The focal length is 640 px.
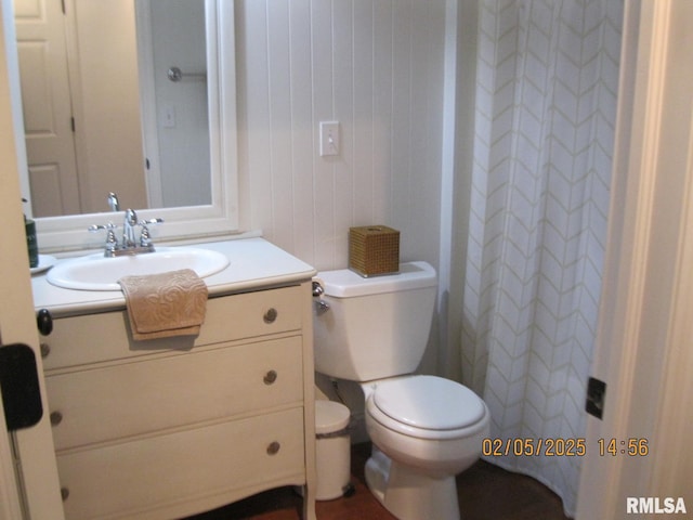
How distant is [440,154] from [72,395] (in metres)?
1.54

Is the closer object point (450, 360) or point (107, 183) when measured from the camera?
point (107, 183)

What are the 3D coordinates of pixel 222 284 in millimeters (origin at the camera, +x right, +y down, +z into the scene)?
(-319, 63, 1645)

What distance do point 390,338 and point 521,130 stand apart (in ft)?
2.69

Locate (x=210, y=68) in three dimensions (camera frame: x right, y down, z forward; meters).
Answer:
(-0.43, -0.60, 2.01)

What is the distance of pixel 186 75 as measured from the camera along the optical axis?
1977 millimetres

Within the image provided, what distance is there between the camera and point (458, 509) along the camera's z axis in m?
2.06

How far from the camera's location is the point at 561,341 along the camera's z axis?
81.9 inches

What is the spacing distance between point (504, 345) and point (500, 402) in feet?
0.72

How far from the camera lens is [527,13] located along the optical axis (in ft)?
6.68

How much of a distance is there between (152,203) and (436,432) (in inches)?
44.2

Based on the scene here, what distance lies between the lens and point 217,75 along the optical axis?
201 centimetres

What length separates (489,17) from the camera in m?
2.14

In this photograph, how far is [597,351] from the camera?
2.87 feet

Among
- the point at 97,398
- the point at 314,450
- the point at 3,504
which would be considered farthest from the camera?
the point at 314,450

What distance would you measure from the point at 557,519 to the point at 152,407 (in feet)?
4.38

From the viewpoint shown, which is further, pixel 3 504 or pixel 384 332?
pixel 384 332

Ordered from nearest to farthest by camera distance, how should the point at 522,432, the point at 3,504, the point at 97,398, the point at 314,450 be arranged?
the point at 3,504 < the point at 97,398 < the point at 314,450 < the point at 522,432

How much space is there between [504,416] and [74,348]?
147cm

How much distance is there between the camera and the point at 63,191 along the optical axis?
75.1 inches

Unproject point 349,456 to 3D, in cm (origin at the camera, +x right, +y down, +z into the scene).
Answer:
(1, 67, 219)

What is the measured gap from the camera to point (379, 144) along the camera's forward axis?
7.61 ft

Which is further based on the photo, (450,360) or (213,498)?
(450,360)
